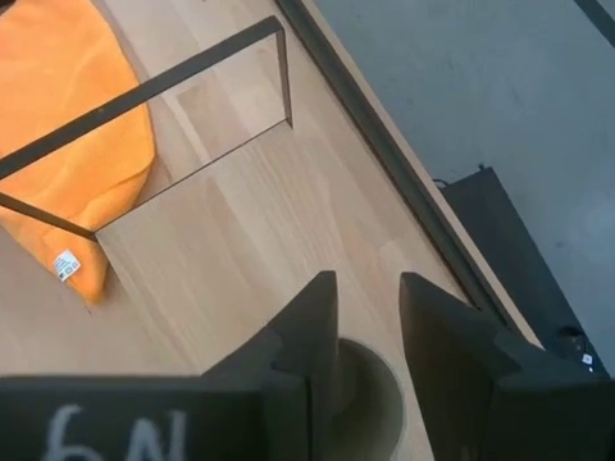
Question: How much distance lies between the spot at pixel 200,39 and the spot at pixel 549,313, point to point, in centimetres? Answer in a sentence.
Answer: The segment joining the spot at pixel 200,39 and the spot at pixel 549,313 has a length of 68.6cm.

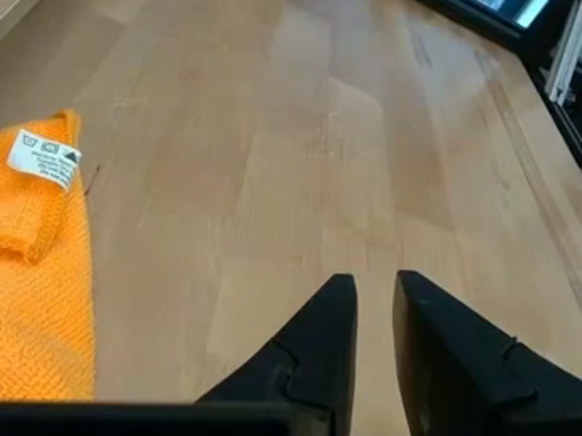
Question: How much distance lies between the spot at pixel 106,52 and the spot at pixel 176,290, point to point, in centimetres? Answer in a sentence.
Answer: The segment joining the spot at pixel 106,52 and the spot at pixel 176,290 has a length of 17.1cm.

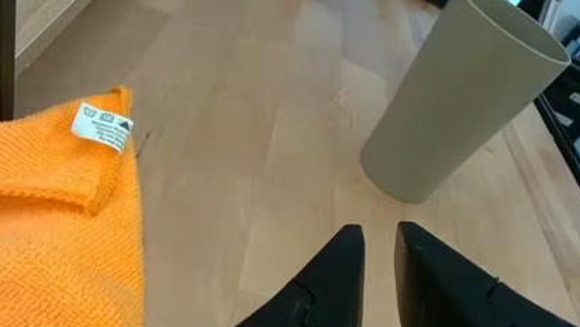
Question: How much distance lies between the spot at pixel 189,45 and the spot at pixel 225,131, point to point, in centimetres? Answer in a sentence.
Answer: The segment joining the spot at pixel 189,45 and the spot at pixel 225,131 has a length of 9.0cm.

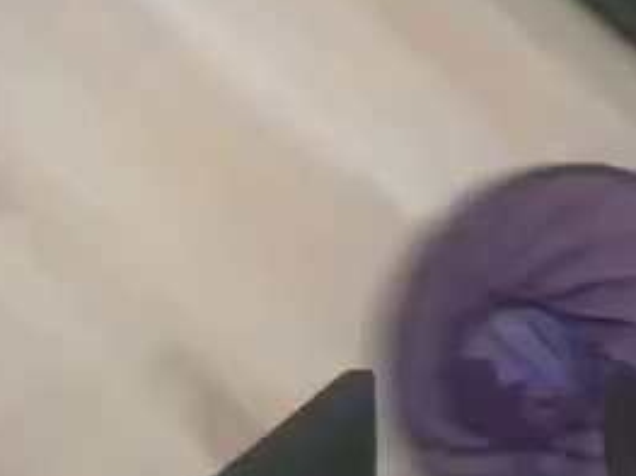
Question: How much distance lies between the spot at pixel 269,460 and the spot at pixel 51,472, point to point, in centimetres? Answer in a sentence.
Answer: The segment joining the spot at pixel 269,460 and the spot at pixel 51,472 has a length of 35.1cm.

